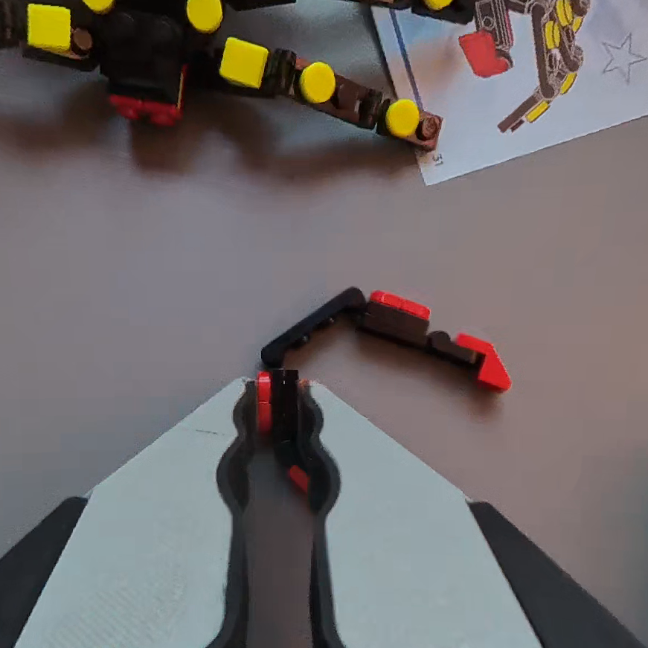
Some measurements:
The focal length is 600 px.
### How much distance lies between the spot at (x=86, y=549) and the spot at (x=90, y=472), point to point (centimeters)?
Approx. 7.1 cm.

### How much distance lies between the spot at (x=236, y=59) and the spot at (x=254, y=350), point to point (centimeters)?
Approx. 6.6 cm.

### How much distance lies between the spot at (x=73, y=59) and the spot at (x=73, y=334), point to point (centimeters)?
Approx. 6.4 cm.

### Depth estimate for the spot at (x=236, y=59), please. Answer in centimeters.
Approx. 15.1 cm.

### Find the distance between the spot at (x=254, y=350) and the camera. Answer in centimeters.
Approx. 15.6 cm.

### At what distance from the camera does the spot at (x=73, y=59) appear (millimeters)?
Approx. 152 mm.

